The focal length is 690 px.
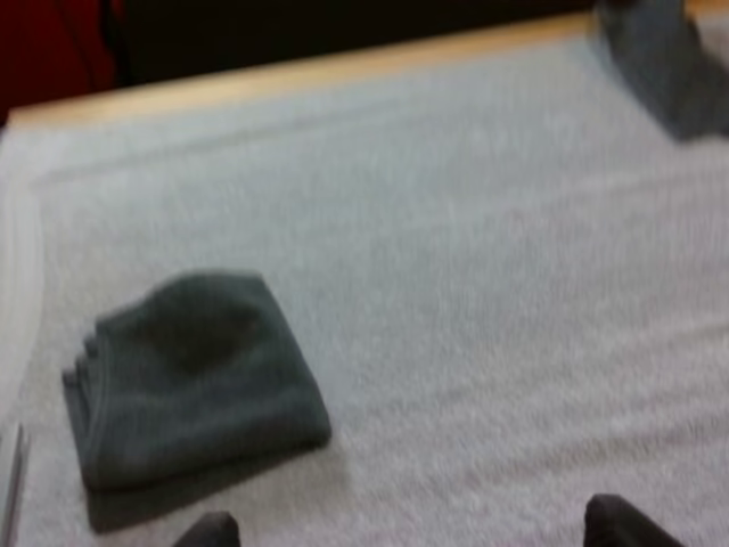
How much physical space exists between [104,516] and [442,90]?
40.5 cm

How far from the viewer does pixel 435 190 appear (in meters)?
0.516

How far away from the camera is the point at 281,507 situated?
37.4 cm

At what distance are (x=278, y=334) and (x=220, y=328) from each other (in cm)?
3.6

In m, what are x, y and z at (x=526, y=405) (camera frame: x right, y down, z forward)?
(0.084, 0.069, 0.401)

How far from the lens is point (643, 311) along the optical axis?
0.437 metres

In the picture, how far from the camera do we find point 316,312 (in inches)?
17.85

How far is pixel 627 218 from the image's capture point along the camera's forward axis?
48.7 centimetres

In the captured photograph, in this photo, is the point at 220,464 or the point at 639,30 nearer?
the point at 220,464

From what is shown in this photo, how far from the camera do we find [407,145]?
54.7 centimetres

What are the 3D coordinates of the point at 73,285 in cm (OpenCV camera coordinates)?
(-21.1, 0.0, 47.8)

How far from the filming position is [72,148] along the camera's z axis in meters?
0.562

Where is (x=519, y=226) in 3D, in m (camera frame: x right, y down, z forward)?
(0.097, -0.042, 0.489)

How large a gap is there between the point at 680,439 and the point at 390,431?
15.9cm

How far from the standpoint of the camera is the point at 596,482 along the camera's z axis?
0.371 metres

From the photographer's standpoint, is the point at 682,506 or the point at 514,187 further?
the point at 514,187

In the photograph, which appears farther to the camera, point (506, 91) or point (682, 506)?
point (506, 91)

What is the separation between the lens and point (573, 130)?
54.5 cm

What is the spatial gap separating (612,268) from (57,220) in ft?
1.304

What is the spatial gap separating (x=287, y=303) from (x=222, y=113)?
20.9 cm
